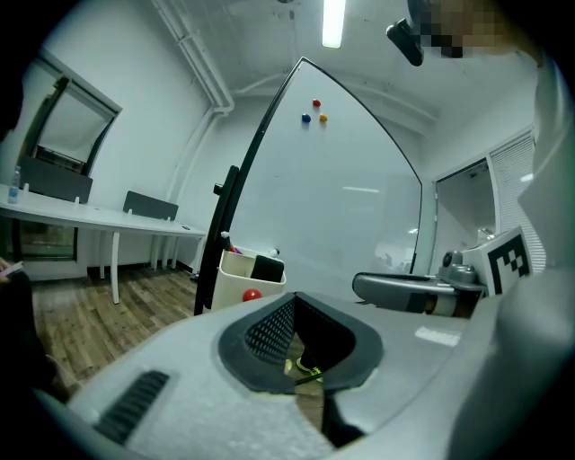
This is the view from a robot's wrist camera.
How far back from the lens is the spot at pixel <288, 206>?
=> 0.335 m.
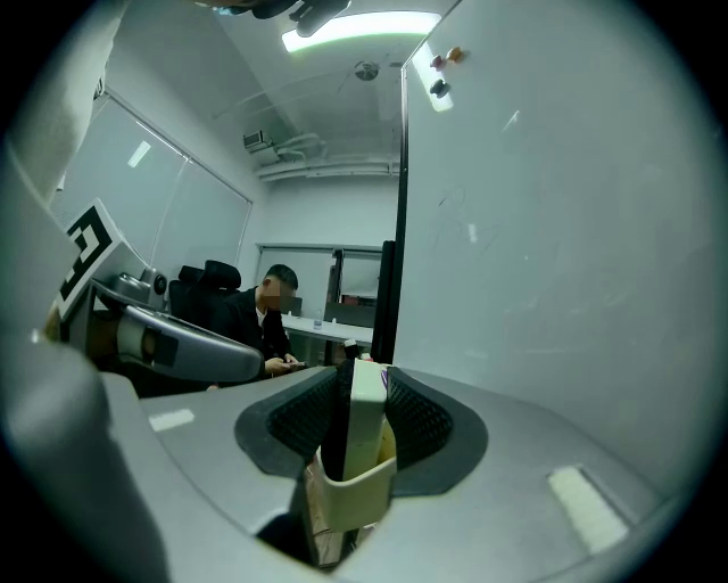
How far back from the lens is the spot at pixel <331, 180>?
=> 2.308 m.
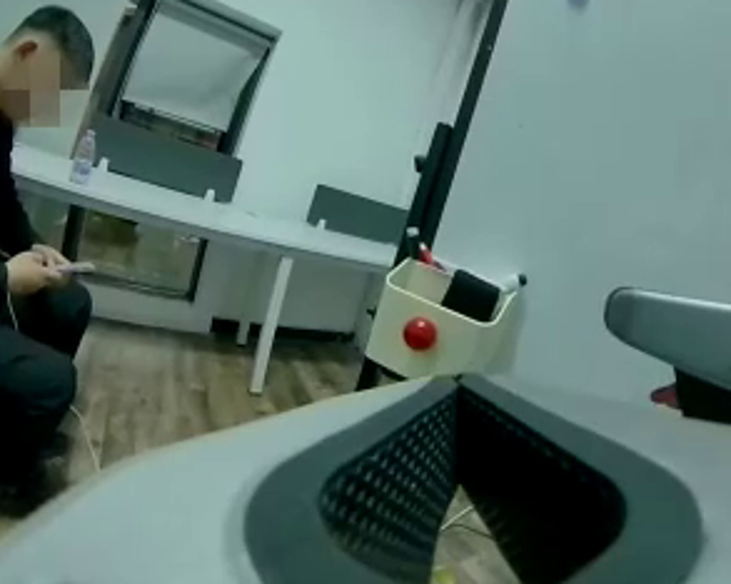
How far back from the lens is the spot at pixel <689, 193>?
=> 0.294 m.
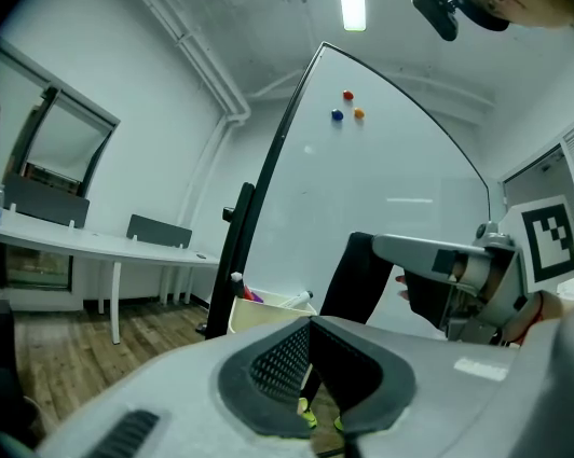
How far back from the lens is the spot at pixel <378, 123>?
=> 0.351 m.
